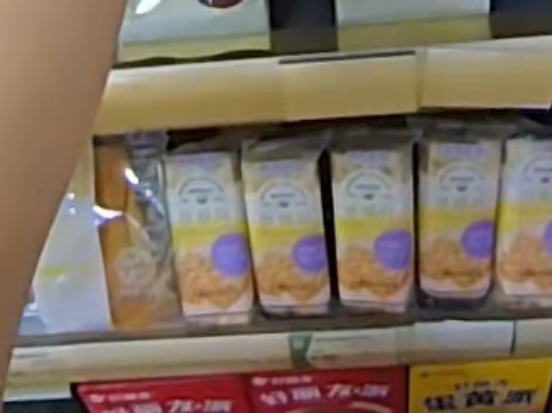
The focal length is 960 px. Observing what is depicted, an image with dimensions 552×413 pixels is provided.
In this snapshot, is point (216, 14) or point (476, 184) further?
point (476, 184)

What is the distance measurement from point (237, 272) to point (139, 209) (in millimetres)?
73

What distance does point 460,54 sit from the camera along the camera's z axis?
1.586 ft

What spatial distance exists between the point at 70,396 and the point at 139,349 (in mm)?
80

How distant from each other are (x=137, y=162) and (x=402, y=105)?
0.186m

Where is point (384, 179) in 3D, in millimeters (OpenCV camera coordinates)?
(66, -16, 579)

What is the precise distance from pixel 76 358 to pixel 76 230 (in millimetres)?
101

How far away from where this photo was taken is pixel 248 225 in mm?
602

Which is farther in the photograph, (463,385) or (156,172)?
(463,385)

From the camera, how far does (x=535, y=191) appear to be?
0.584 meters

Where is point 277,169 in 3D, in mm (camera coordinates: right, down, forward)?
(1, -22, 576)

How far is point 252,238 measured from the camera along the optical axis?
23.83 inches

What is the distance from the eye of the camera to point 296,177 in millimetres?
578

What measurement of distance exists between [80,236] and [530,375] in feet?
1.097

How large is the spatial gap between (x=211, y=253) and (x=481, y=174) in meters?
0.175

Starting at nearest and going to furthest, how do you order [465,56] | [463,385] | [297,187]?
[465,56], [297,187], [463,385]

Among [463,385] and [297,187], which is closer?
[297,187]

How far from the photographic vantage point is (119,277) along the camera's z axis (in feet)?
1.977

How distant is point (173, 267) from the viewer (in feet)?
1.998

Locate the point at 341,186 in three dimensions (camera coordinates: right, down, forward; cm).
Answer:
(4.0, -1.2, 58.5)

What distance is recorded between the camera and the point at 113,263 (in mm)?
602

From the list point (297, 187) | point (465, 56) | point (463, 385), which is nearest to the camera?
point (465, 56)

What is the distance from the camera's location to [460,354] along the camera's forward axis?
0.627m
